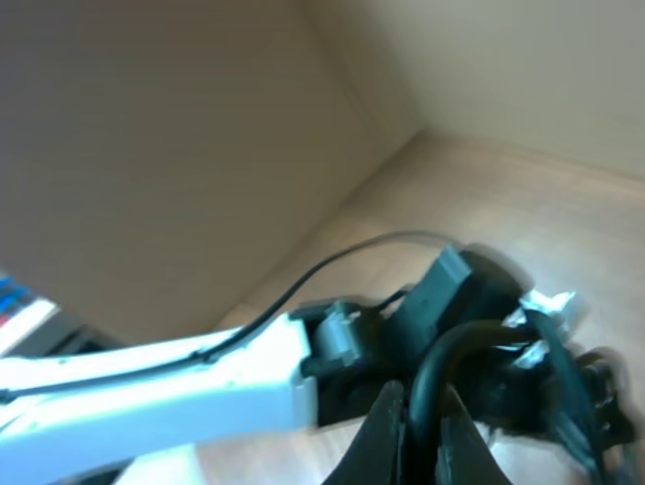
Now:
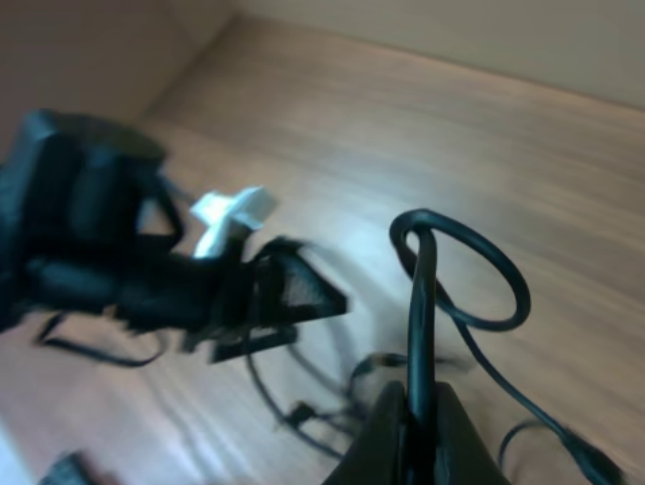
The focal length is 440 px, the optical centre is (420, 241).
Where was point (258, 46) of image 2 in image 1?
[444, 155]
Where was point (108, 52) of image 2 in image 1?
[329, 157]
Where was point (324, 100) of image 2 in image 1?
[506, 205]
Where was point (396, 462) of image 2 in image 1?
on the gripper
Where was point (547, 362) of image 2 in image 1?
out of view
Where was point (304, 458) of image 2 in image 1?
out of view
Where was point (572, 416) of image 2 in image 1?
out of view
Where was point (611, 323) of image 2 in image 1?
out of view
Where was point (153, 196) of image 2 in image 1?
moved
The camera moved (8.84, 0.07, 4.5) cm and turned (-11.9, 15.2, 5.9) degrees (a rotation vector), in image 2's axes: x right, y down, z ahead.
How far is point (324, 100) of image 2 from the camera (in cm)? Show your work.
In image 1: (506, 205)
Lens distortion: small
Corrected for the turn = (506, 205) rotated by (11.9, -15.2, -5.9) degrees = (380, 108)
Shift in x = 380 - 324 = 56 px
Pixels from centre = 380 - 420 = -40 px
Depth = (focal length * move right - pixels from centre * move ahead) / shift = (440 * 8.84 - (-40) * 4.5) / 56 = (3889.6 - (-180)) / 56 = 4069.6 / 56 = 72.7 cm
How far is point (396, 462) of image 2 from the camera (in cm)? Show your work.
In image 1: it moves with the camera, so can't triangulate
Depth: about 6.3 cm
